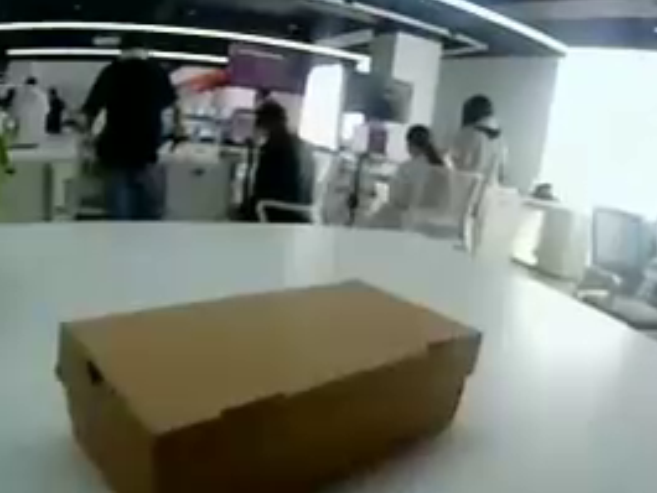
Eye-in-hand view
The spot at (207, 390) is how far from the camera? Use centimeters. Format: JSON
=> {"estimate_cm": 27}
Need depth of the spot at (283, 149) from the camera. Use centimeters. Format: JSON
=> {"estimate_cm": 305}
Tell me the distance between the spot at (640, 246) and the spot at (283, 149). Use centimeters. Format: JSON
=> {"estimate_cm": 225}
which one closer to camera, the spot at (549, 387) or the spot at (640, 246)? Format: JSON
=> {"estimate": "spot at (549, 387)"}
How far does the spot at (8, 276) lie from the point of view of this shot? Use centimeters. Format: JSON
=> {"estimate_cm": 68}
Depth of the spot at (598, 159) from the viewer? Use centimeters. Format: JSON
=> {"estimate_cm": 507}
